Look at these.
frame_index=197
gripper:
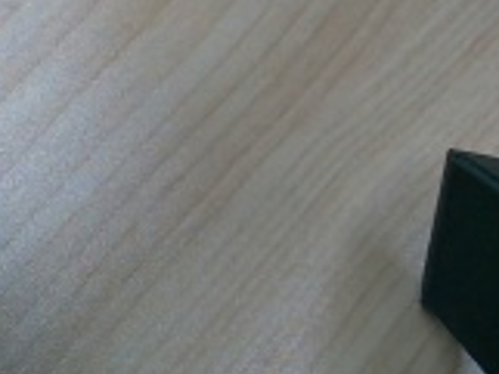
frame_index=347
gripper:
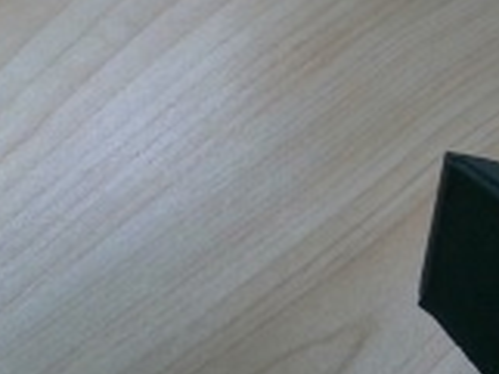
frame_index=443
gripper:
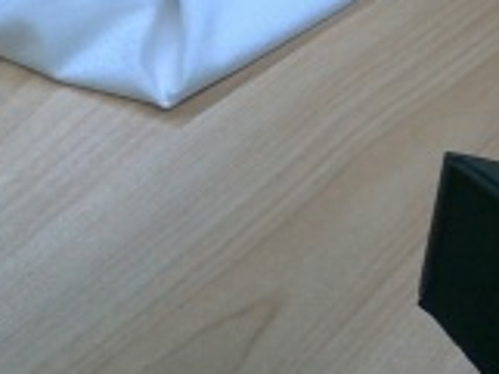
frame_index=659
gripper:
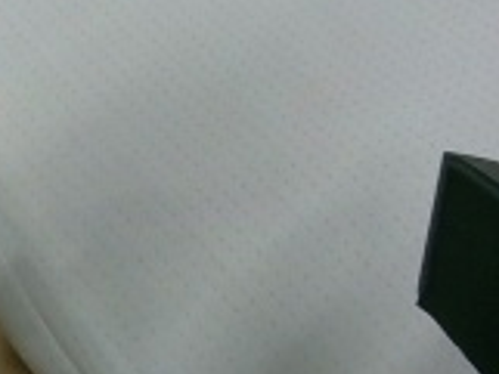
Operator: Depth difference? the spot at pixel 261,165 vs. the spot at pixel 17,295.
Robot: 22 mm
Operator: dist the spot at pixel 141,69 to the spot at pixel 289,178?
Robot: 39 mm
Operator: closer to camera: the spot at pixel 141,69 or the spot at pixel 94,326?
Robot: the spot at pixel 94,326
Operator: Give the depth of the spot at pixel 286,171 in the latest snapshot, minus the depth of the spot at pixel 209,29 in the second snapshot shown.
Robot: -34 mm
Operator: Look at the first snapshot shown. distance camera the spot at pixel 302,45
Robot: 126 mm
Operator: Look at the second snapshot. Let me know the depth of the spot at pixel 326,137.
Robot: 165 mm
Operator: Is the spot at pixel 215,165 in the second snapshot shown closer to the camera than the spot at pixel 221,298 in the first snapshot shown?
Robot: no
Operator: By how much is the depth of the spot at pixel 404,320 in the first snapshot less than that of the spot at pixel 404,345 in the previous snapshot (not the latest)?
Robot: 48 mm
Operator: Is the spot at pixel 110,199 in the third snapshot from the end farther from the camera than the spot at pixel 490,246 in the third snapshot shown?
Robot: yes
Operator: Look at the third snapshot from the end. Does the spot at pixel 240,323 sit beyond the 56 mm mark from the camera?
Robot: yes
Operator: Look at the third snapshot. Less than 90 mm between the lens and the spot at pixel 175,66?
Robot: no
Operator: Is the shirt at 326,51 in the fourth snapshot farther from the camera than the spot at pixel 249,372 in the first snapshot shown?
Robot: yes
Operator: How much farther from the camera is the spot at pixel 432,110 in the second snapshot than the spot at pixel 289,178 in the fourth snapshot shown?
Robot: 31 mm
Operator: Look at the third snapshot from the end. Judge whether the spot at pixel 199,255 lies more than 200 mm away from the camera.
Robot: no
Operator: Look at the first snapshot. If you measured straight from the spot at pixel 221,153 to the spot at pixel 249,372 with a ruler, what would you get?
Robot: 36 mm
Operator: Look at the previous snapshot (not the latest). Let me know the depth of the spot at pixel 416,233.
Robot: 170 mm
